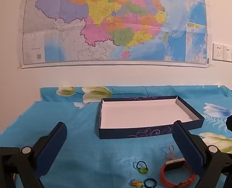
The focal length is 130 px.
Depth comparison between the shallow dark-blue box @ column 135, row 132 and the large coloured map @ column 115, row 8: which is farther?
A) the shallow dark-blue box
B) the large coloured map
B) the large coloured map
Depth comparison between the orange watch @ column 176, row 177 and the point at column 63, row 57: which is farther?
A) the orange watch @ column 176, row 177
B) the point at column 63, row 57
B) the point at column 63, row 57
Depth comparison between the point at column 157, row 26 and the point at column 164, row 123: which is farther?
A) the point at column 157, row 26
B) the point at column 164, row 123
A) the point at column 157, row 26
